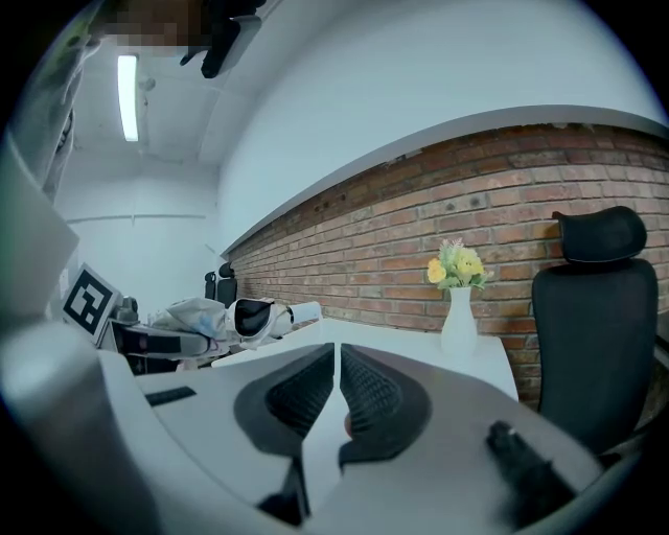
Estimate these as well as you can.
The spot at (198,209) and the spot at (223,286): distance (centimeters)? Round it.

The distance is about 189 cm.

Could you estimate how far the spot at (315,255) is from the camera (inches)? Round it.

It's 36 in away.

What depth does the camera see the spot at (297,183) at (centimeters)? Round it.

Estimated at 74 cm.

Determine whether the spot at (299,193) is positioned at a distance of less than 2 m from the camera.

yep

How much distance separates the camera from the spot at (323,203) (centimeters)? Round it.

About 82 cm.

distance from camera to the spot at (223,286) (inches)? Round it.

About 65 in from the camera.

